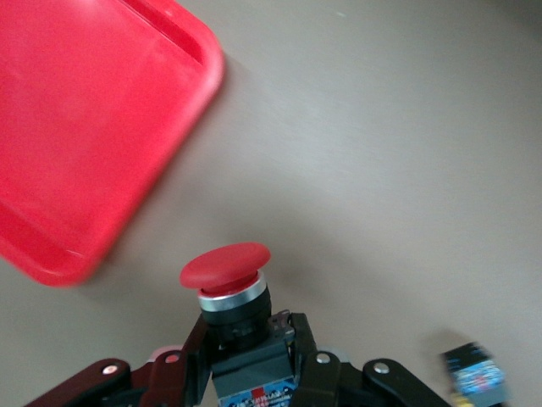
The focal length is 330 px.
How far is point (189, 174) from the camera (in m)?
0.296
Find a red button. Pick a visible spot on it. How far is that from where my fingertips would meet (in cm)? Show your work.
Where the fingertips would meet: at (253, 331), depth ≈ 16.4 cm
Red button: at (224, 270), depth ≈ 13.2 cm
Forward = object depth - fingertip depth = 13.2 - 16.4 = -3.2 cm
Right of the fingertips ≈ -0.9 cm
Down from the fingertips ≈ -3.7 cm
Distance = sqrt(forward^2 + right^2 + down^2) = sqrt((-3.2)^2 + (-0.9)^2 + (-3.7)^2) = 5.0 cm
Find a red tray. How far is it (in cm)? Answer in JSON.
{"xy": [107, 80], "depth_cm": 29.2}
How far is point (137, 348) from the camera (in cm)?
31.8
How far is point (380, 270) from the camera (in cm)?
29.3
